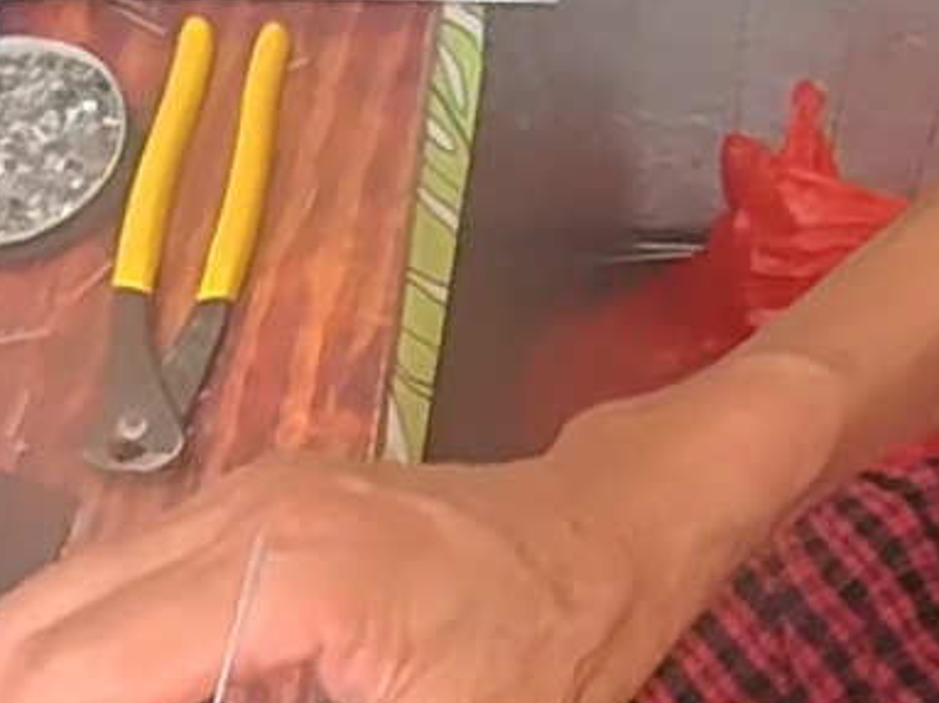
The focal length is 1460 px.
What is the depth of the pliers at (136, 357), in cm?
47.9
